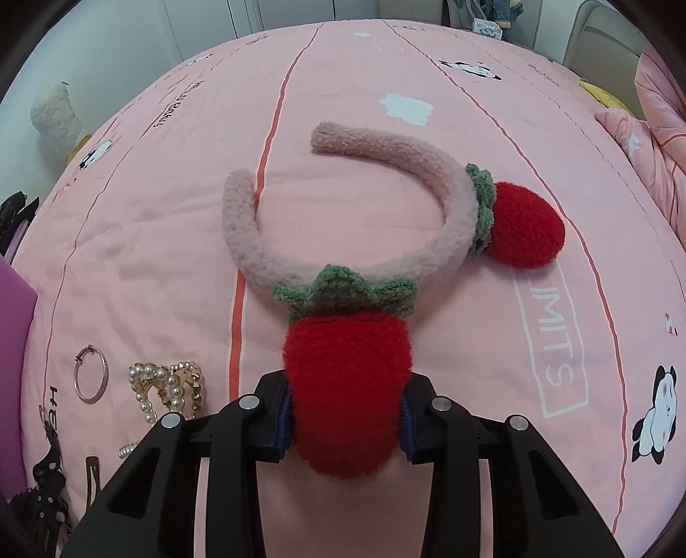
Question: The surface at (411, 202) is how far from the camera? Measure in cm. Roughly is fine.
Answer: 16 centimeters

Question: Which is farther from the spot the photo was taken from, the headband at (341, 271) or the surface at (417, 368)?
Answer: The surface at (417, 368)

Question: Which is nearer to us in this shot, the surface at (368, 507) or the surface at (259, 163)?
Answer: The surface at (368, 507)

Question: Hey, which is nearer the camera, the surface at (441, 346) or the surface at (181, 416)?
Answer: The surface at (181, 416)

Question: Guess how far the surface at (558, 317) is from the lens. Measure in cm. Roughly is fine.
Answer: 12 centimeters

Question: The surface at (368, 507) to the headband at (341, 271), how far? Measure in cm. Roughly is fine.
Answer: 10 centimeters

